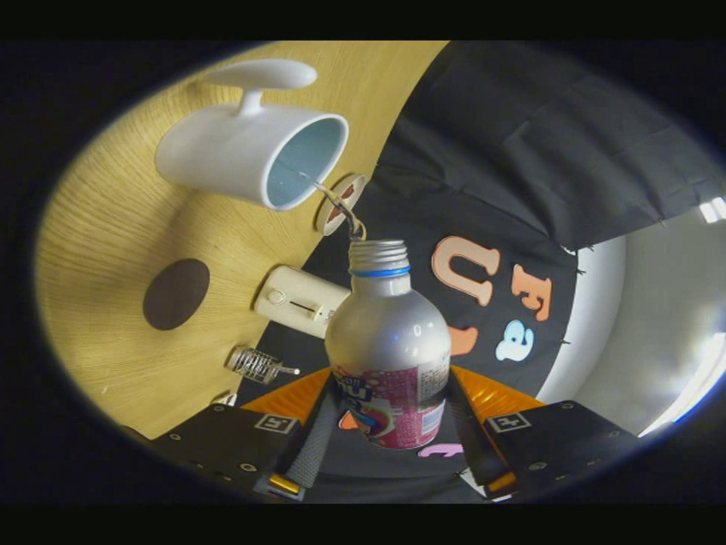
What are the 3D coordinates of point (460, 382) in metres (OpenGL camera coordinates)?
(0.049, -0.065, -0.109)

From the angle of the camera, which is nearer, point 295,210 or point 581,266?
point 295,210

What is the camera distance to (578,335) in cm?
127.6

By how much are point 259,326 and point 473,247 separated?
831 millimetres

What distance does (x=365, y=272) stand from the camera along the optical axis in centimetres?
10.5

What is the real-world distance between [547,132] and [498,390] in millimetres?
946

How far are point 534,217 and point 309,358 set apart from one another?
3.800ft

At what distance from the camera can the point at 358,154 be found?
52.4 centimetres

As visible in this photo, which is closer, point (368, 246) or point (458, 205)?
point (368, 246)

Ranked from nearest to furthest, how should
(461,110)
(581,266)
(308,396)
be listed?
(308,396), (461,110), (581,266)

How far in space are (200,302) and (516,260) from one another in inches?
43.32

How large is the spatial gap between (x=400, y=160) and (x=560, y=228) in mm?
841

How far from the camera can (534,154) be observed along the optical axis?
0.654 m

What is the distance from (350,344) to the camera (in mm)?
103

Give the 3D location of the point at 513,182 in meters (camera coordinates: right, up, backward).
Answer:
(0.612, 0.440, -0.826)

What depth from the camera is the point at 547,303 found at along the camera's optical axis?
0.918 m

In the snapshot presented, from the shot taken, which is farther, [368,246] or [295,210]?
[295,210]

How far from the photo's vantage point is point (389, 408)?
10.3cm

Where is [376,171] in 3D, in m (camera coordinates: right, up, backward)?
(0.048, 0.469, -0.925)

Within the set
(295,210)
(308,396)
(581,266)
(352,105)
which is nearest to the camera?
(308,396)

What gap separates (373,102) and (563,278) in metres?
1.252

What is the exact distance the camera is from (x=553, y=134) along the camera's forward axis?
1.703ft

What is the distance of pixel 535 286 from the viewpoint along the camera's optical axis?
36.30 inches
